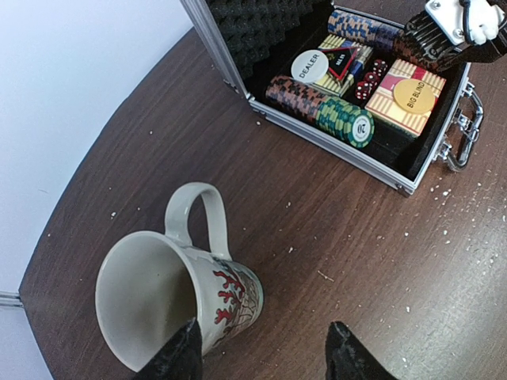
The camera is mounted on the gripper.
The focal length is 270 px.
Which direction, left or right in the image, do you nudge the white patterned mug at 157,281 to move it nearer the metal handle at 469,127? Return JSON.
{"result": "right"}

Which is nearer the left edge of the frame, the metal handle at 469,127 or the white patterned mug at 157,281? Return JSON.
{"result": "the white patterned mug"}

Pulling a blind down over this picture from the top, which disappears first: the metal handle at 469,127 or the white patterned mug at 157,281? Return JSON.
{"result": "the metal handle"}

